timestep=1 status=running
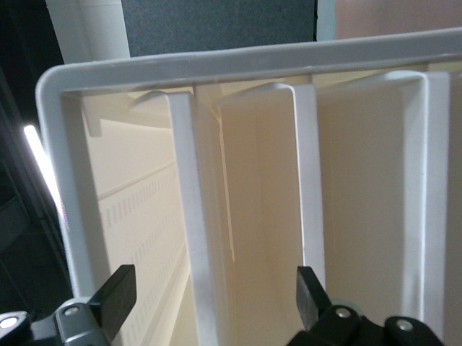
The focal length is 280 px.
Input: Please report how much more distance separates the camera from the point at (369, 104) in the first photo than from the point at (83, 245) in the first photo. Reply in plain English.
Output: The extra depth of the point at (369, 104) in the first photo over the point at (83, 245) in the first photo is 39 mm.
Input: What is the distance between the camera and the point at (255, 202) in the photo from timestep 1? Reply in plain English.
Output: Measured from the camera, the point at (255, 202) in the photo from timestep 1 is 500 mm away.
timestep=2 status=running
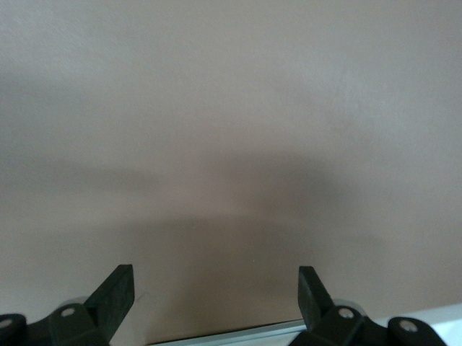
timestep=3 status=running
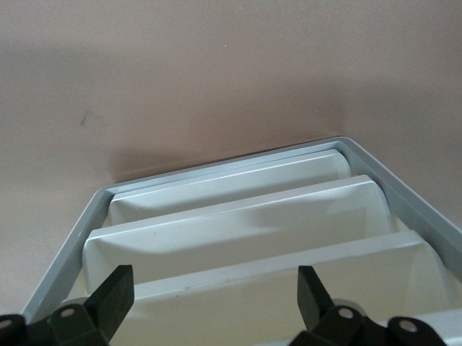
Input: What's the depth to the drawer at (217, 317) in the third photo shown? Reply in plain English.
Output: The drawer at (217, 317) in the third photo shown appears at a camera distance of 201 mm.
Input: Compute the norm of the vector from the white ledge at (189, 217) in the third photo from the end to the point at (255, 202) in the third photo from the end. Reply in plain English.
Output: The estimated distance from the point at (255, 202) in the third photo from the end to the white ledge at (189, 217) in the third photo from the end is 353 mm.
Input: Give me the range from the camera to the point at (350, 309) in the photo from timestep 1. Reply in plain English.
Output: Along the camera's viewing axis, the point at (350, 309) in the photo from timestep 1 is 106 mm out.
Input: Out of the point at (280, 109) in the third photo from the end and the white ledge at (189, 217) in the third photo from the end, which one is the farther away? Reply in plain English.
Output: Comparing the white ledge at (189, 217) in the third photo from the end and the point at (280, 109) in the third photo from the end, the more distant object is the point at (280, 109) in the third photo from the end.
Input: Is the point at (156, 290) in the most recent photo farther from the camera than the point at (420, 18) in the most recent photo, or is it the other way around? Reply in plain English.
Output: Out of the point at (156, 290) in the most recent photo and the point at (420, 18) in the most recent photo, the one further from the camera is the point at (420, 18) in the most recent photo.
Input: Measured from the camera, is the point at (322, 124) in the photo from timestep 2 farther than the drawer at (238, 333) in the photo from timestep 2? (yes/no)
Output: no
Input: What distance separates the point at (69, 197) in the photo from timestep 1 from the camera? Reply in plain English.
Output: The point at (69, 197) in the photo from timestep 1 sits 147 mm from the camera.
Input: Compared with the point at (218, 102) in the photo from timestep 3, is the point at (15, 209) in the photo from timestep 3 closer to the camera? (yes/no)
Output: no
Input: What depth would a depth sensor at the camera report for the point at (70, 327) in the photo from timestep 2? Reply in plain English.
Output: The estimated depth of the point at (70, 327) in the photo from timestep 2 from the camera is 95 mm.
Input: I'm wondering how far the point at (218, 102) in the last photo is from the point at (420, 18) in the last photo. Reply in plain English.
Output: Between the point at (420, 18) in the last photo and the point at (218, 102) in the last photo, the distance is 202 mm.
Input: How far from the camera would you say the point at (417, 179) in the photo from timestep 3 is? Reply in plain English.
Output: The z-distance from the camera to the point at (417, 179) in the photo from timestep 3 is 349 mm.
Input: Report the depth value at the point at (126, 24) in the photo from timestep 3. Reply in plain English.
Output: The distance from the camera to the point at (126, 24) in the photo from timestep 3 comes out to 242 mm.
